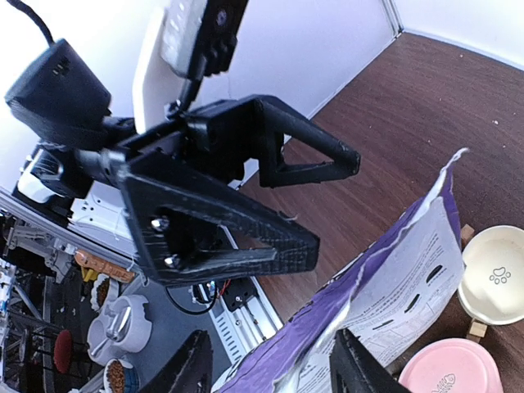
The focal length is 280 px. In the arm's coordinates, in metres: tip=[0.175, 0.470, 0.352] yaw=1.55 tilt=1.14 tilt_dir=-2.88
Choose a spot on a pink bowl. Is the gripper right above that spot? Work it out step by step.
Pink bowl: at (453, 364)
Spot straight below the gripper: (383, 353)
Gap right in the picture: about 0.077 m
Gap up in the picture: about -0.035 m
Picture right, in the arm's axes = (cos(yaw), sin(yaw)) = (cos(1.55), sin(1.55)) = (0.021, 1.000)
Picture up, in the arm's axes = (-sin(yaw), cos(yaw)) = (-1.000, 0.021)
Move = gap right * picture right + gap up * picture up = 0.077 * (0.021, 1.000) + (-0.035) * (-1.000, 0.021) = (0.037, 0.076) m
Target = tip + move = (0.175, 0.470) + (0.037, 0.076) = (0.212, 0.546) m
Distance to move = sqrt(0.037^2 + 0.076^2) = 0.085 m
Lined up (within 0.02 m)? 0.085 >= 0.02, so no
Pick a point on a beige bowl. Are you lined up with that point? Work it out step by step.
Beige bowl: at (492, 286)
Spot straight below the gripper: (383, 353)
Gap right in the picture: about 0.150 m
Gap up in the picture: about 0.048 m
Picture right, in the arm's axes = (cos(yaw), sin(yaw)) = (cos(1.55), sin(1.55)) = (0.021, 1.000)
Picture up, in the arm's axes = (-sin(yaw), cos(yaw)) = (-1.000, 0.021)
Move = gap right * picture right + gap up * picture up = 0.150 * (0.021, 1.000) + 0.048 * (-1.000, 0.021) = (-0.045, 0.151) m
Target = tip + move = (0.175, 0.470) + (-0.045, 0.151) = (0.130, 0.621) m
Distance to move = sqrt((-0.045)^2 + 0.151^2) = 0.158 m
Lined up (within 0.02 m)? 0.158 >= 0.02, so no
